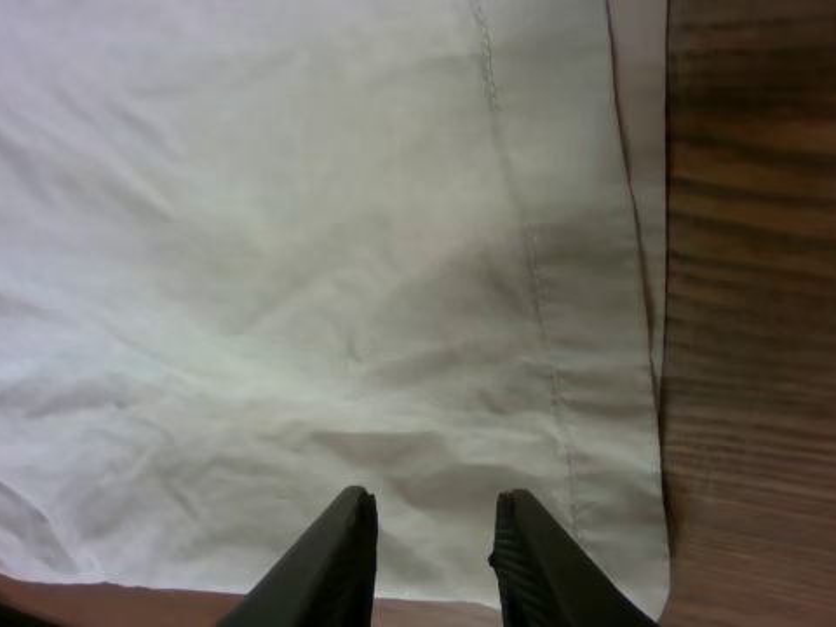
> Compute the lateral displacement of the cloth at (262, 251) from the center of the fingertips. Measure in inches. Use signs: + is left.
+2.1
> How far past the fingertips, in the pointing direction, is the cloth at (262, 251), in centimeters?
9.7
